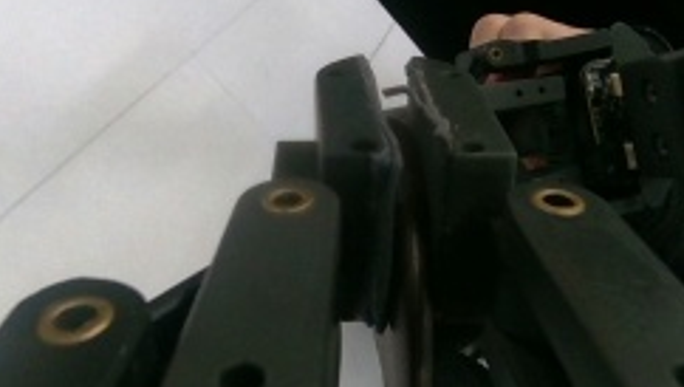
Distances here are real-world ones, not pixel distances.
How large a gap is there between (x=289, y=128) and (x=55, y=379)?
0.327 m

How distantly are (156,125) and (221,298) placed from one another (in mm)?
251

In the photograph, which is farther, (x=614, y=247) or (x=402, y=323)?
(x=402, y=323)

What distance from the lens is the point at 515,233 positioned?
0.077 meters

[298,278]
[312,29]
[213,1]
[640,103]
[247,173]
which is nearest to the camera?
[298,278]

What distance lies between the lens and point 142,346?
6.2 centimetres

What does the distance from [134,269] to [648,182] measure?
209 millimetres

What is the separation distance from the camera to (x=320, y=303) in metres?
0.065

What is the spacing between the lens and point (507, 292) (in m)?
0.083

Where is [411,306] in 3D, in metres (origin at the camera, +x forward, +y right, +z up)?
(0.093, 0.010, -0.017)

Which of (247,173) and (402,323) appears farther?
(247,173)

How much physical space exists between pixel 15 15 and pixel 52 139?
0.200 feet

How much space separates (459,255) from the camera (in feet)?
0.295

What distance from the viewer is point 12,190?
23.4 cm

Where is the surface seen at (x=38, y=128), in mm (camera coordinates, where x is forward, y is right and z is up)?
(253, -125, 27)

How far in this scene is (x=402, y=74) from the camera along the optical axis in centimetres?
52.2

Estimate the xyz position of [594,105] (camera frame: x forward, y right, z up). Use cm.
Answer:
(22.5, 9.4, 3.3)

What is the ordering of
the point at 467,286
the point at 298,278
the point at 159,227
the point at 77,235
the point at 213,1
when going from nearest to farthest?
the point at 298,278, the point at 467,286, the point at 77,235, the point at 159,227, the point at 213,1

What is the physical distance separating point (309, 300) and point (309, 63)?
0.373 m

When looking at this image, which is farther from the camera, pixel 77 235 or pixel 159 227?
pixel 159 227

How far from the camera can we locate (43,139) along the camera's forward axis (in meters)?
0.253

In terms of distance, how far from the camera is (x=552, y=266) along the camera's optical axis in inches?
2.68

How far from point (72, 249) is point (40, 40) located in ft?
0.323
